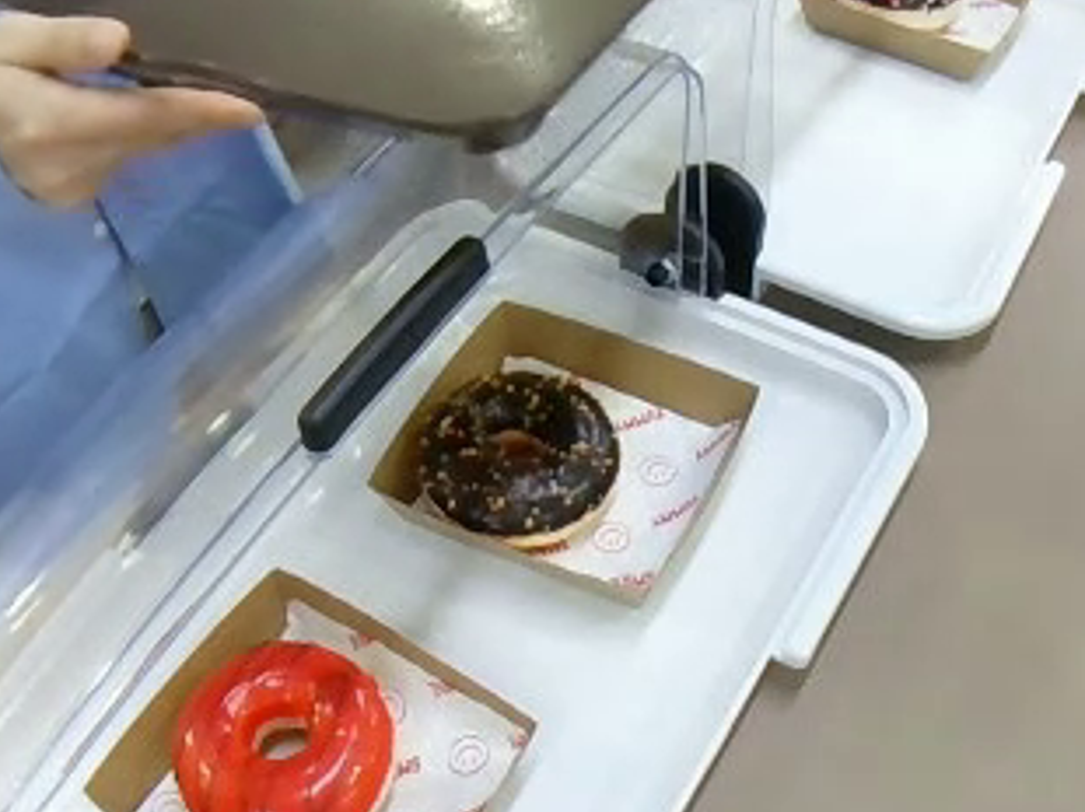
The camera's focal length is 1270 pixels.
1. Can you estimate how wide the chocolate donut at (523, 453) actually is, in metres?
approximately 0.090 metres
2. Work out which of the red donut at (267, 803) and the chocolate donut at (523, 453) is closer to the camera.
the red donut
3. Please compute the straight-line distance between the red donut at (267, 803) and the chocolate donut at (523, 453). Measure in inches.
approximately 7.8 inches
